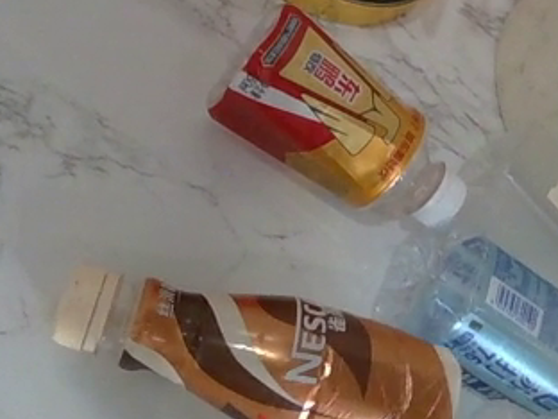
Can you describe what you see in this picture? Three plastic drink bottles with different labels lie on their sides on a pale marble-patterned surface, with part of a gold-coloured object at the top edge.
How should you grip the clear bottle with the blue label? Gently around its middle, without crushing it.
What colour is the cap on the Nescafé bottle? The cap is a pale cream colour.
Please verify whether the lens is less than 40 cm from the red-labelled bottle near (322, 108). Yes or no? Yes
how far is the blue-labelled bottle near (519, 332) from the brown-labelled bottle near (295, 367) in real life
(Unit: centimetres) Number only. 11.3
